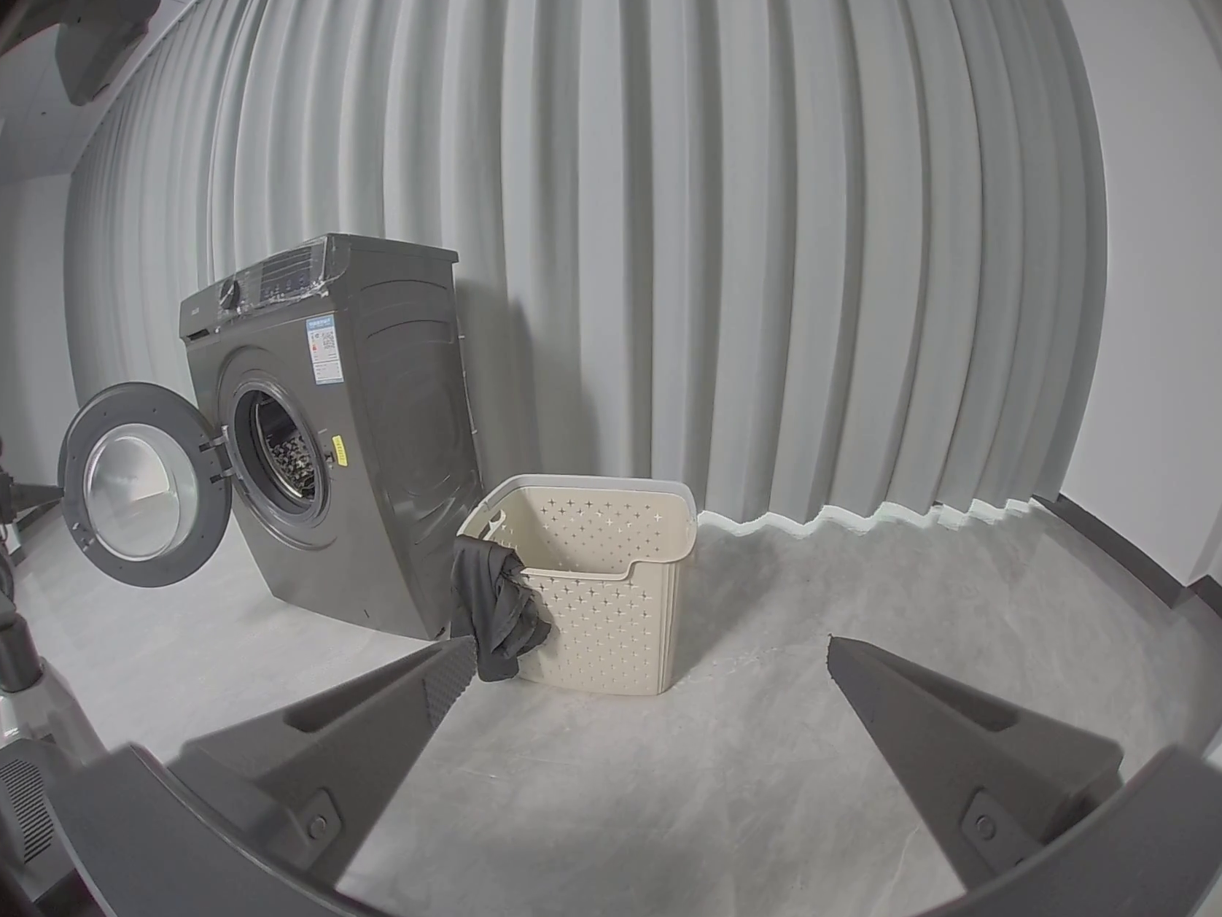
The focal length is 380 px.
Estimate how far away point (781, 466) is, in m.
1.15
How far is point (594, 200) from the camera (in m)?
0.89
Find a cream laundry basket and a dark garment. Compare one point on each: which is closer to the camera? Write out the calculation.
Cream laundry basket: at (601, 546), depth ~ 81.2 cm
Dark garment: at (493, 609), depth ~ 53.3 cm
Depths: 53.3 < 81.2
Answer: dark garment
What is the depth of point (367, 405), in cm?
56.6
